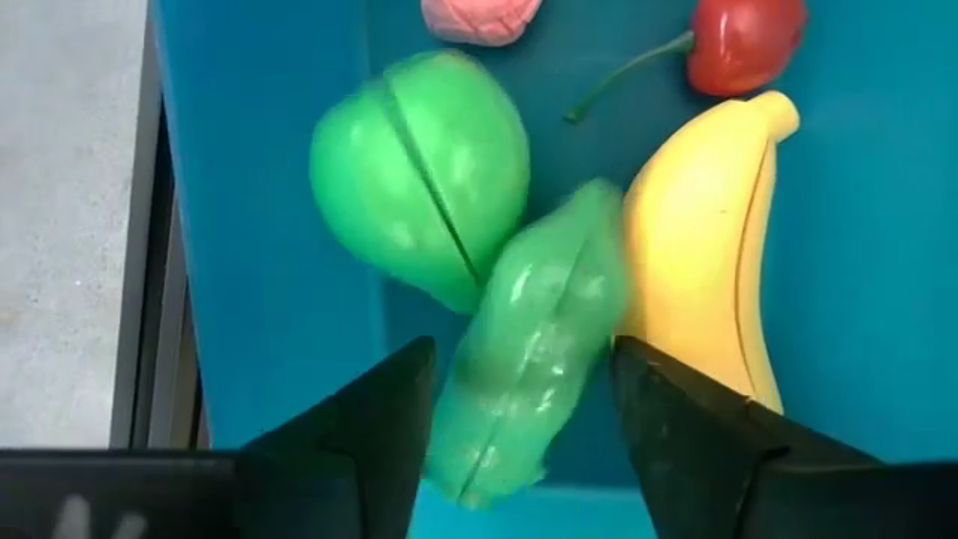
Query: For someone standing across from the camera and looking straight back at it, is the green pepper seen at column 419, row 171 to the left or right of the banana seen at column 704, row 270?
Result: right
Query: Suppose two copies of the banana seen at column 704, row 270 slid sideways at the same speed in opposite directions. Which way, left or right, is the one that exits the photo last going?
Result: left
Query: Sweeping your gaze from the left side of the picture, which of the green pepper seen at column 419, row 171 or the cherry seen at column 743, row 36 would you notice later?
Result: the cherry
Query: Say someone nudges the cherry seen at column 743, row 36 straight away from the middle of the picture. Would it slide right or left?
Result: right
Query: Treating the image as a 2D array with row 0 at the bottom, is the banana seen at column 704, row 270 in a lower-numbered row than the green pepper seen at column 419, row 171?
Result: yes
